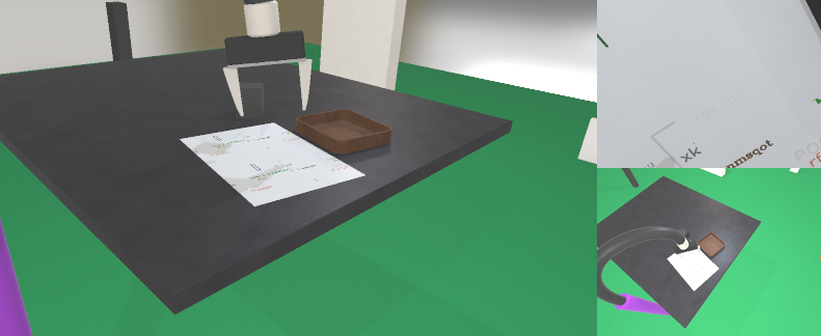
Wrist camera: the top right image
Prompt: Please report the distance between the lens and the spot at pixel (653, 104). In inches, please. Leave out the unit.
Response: 7.4

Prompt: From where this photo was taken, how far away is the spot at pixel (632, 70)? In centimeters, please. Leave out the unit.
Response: 17.5

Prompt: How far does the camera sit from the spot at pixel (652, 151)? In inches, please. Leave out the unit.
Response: 8.0

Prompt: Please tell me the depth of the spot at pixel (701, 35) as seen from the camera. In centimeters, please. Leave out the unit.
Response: 17.4

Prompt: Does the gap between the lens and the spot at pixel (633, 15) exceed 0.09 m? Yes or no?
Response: yes

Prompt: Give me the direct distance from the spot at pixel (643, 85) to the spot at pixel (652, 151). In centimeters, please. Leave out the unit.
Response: 4.2

